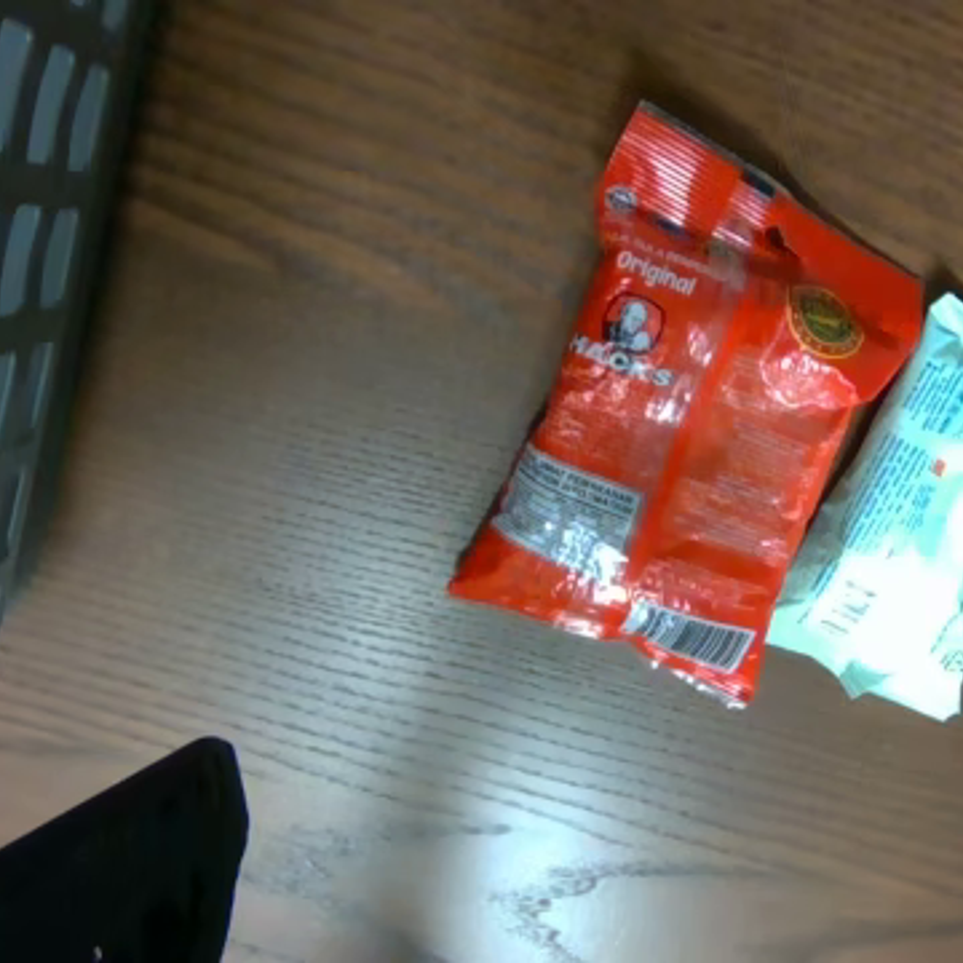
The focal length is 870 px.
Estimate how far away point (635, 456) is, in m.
0.267
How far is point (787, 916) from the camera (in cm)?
34.6
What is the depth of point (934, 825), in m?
0.342
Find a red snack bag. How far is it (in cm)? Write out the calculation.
Location: (750, 319)
Opposite edges: (614, 639), (784, 191)
Size in pixels = sqrt((784 - 614)^2 + (639 - 191)^2) = 479 px
Real size ≈ 15.1 cm
Depth = focal length * real size / size in pixels = 870 * 15.1 / 479 = 27.4 cm
